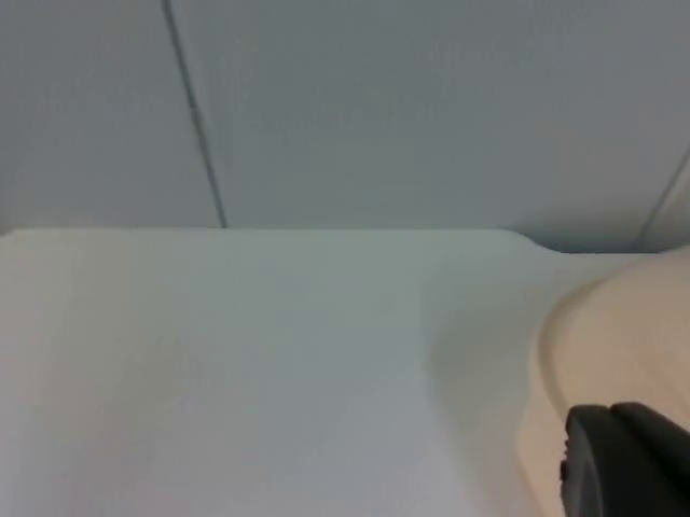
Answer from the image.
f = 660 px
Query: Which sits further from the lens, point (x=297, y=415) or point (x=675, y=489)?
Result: point (x=297, y=415)
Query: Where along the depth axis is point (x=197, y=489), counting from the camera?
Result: 48.1 centimetres
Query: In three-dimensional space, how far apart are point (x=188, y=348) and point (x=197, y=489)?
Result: 11.9 centimetres
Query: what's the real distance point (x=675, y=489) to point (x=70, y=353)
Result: 53.1 centimetres
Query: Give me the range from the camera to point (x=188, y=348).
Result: 55.0 centimetres
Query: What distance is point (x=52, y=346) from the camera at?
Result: 54.8 centimetres
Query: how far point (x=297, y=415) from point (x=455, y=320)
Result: 16.1 centimetres
